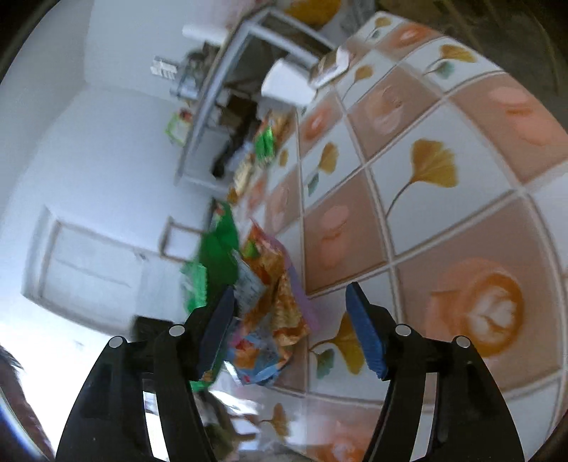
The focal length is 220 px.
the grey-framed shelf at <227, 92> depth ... 1.8 m
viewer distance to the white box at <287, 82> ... 0.3 m
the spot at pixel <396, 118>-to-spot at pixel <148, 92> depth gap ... 1.7 m
